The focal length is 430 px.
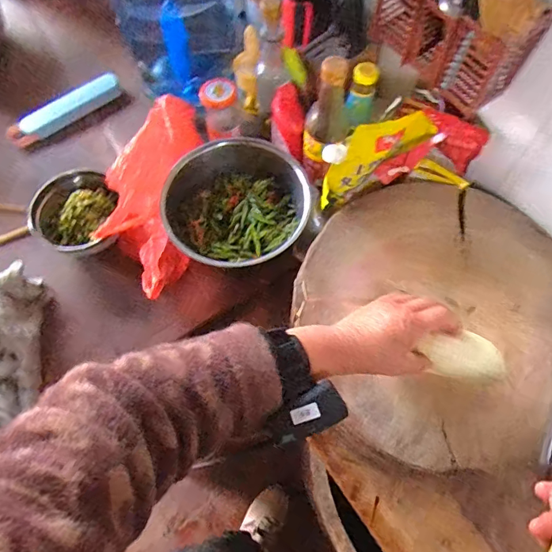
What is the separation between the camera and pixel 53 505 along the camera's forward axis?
22.3cm

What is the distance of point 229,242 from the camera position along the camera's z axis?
667mm

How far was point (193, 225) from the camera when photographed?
25.99 inches

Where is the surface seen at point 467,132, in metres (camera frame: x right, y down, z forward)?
(0.258, -0.195, 0.570)

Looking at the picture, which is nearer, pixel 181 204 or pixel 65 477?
pixel 65 477

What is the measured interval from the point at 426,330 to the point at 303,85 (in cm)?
43.0

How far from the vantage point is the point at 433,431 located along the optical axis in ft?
1.636

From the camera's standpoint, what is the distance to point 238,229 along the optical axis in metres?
0.670

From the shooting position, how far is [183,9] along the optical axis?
643mm

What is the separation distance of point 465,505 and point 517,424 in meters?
0.131

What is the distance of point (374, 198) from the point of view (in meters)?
0.610

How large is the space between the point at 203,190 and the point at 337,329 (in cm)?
38.1

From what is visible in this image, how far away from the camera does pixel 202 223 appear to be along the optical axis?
664mm

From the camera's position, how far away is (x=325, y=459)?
0.586 meters

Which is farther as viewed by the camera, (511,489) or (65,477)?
(511,489)

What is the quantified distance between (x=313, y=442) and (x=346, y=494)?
0.074m

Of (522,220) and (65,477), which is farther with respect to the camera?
(522,220)

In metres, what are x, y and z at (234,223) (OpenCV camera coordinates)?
(-0.065, -0.084, 0.675)

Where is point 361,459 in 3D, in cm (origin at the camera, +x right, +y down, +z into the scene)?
(11.2, 24.1, 57.1)

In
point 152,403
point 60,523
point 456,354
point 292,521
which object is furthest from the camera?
point 292,521

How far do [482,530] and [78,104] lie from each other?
910mm

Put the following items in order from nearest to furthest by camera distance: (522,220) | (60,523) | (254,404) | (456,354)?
(60,523)
(254,404)
(456,354)
(522,220)

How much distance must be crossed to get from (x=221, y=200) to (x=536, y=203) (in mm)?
454
